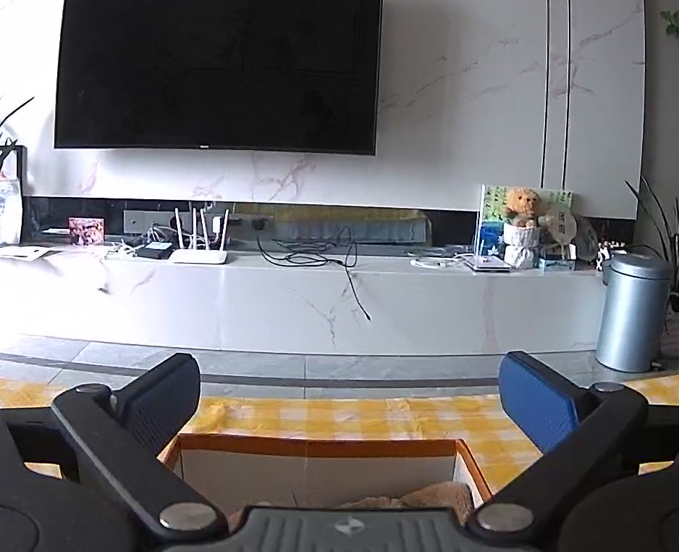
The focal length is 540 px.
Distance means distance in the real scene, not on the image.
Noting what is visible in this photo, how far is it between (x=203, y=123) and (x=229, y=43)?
0.292 meters

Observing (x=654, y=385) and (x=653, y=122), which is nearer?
(x=654, y=385)

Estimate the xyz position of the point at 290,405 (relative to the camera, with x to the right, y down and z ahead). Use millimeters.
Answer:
(-59, 157, 644)

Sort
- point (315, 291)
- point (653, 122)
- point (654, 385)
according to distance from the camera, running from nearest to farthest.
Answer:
point (654, 385) < point (315, 291) < point (653, 122)

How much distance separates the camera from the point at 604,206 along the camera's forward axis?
2019mm

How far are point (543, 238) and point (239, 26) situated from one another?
4.396 ft

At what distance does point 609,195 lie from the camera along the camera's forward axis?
2.007 meters

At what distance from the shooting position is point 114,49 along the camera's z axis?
1674 mm

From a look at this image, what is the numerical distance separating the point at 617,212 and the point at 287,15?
1513mm

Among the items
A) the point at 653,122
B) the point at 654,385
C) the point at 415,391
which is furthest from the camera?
the point at 653,122

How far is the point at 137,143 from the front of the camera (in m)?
1.765

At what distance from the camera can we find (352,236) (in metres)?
2.024

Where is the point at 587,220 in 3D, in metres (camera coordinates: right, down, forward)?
(1.004, -0.211, 2.026)

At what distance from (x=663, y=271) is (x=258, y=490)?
169.9cm

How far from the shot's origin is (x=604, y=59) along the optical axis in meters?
1.871

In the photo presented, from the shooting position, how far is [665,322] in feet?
5.749

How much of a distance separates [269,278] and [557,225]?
1.083 meters

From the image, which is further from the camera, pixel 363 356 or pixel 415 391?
pixel 363 356

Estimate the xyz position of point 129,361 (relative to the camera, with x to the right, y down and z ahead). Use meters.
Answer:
(-0.681, 0.284, 1.655)

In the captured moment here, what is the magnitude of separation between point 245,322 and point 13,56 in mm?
1413

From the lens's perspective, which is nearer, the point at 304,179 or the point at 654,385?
the point at 654,385

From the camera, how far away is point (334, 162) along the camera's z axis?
1922mm

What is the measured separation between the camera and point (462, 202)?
198.5cm
